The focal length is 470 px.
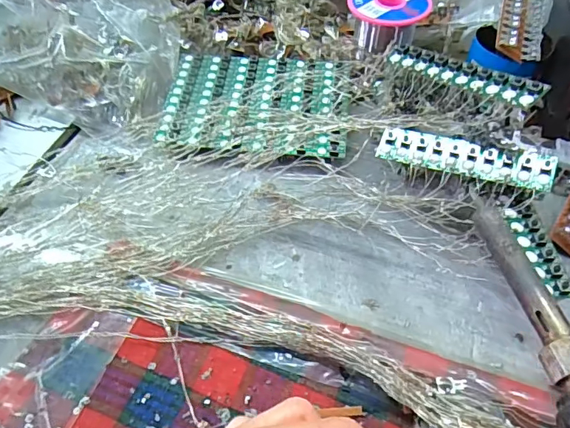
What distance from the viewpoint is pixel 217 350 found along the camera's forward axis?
245mm

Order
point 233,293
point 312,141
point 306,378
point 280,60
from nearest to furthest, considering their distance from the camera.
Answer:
point 306,378 < point 233,293 < point 312,141 < point 280,60

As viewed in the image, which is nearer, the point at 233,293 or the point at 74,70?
the point at 233,293

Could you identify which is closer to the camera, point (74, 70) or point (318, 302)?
point (318, 302)

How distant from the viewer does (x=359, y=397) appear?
0.228 meters

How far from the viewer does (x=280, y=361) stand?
0.241m

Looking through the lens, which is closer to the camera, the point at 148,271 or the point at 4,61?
the point at 148,271

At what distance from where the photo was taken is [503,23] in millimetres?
345

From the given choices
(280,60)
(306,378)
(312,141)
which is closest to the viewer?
(306,378)

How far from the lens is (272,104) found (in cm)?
34.1

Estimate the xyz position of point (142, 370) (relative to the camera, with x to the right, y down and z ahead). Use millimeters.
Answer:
(-71, 78, 237)

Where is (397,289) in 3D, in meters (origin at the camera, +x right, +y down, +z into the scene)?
(0.064, 0.043, 0.269)

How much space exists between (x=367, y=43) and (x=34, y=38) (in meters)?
0.260

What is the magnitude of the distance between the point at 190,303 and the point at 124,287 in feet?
0.127

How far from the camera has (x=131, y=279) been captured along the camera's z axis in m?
0.262

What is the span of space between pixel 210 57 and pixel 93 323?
0.219m

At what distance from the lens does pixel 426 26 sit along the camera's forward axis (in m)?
0.409

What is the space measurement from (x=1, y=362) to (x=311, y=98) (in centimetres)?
25.1

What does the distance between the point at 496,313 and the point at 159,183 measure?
0.705ft

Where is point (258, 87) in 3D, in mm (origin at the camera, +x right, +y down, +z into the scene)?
(-20, -94, 353)

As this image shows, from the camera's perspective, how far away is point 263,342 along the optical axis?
0.801 ft

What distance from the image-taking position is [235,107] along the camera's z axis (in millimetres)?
341

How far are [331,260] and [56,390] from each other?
159 millimetres
